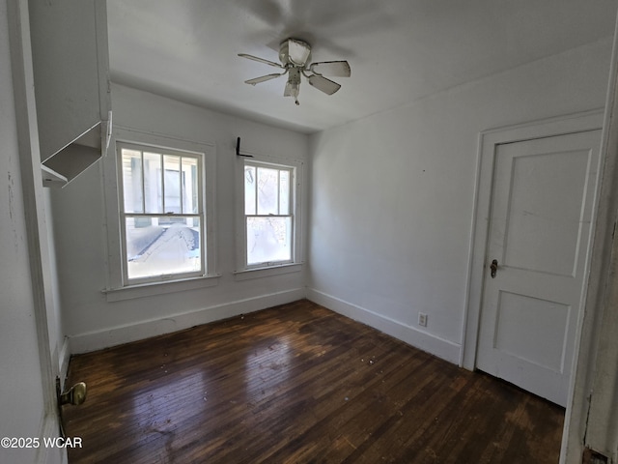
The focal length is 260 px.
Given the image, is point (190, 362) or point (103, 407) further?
point (190, 362)

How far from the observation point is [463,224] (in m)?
2.31

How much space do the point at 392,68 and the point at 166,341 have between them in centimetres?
327

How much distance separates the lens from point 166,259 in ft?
9.37

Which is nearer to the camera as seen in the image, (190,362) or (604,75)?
(604,75)

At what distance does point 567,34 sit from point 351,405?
279 centimetres

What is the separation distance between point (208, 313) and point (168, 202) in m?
1.36

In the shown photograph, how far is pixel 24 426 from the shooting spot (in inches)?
17.1

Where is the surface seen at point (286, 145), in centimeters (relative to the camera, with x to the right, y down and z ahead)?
(-31, -119, 359)

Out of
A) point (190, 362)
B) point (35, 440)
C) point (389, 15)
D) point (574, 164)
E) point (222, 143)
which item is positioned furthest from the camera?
point (222, 143)

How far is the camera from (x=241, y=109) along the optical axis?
9.58ft

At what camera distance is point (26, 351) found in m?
0.49

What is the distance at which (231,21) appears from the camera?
1.58m

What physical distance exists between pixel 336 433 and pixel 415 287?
1560 mm

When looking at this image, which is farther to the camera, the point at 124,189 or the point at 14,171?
the point at 124,189

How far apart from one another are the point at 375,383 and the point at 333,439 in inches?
25.4

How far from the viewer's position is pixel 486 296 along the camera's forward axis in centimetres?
221

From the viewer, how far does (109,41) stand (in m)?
1.74

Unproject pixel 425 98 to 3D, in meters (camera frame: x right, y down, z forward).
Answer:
(1.11, -1.28, 2.49)

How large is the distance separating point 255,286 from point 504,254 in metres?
2.75

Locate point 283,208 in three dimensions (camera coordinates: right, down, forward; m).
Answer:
(-0.37, -0.34, 3.76)

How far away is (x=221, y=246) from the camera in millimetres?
3178

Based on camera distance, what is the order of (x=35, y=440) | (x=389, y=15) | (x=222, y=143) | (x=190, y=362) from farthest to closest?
(x=222, y=143) → (x=190, y=362) → (x=389, y=15) → (x=35, y=440)
